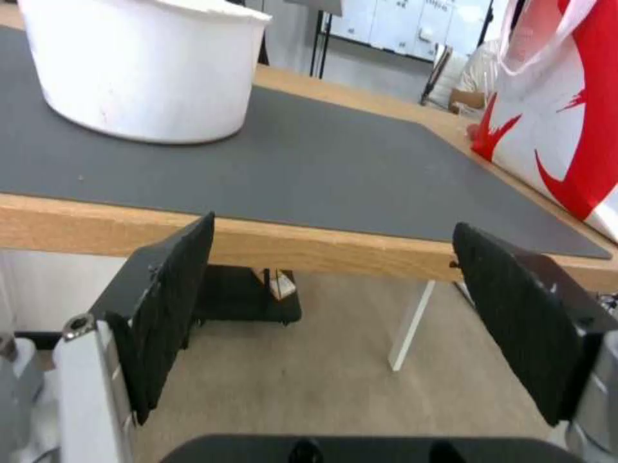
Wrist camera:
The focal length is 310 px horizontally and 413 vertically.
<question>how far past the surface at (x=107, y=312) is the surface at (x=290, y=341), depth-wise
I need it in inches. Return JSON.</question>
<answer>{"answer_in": 48.1}</answer>
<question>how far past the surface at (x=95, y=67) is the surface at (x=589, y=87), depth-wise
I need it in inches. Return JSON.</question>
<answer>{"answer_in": 4.7}</answer>
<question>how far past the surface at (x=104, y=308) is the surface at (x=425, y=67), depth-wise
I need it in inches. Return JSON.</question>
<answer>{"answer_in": 127.5}</answer>
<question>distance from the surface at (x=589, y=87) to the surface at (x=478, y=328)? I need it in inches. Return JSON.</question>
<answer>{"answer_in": 60.5}</answer>
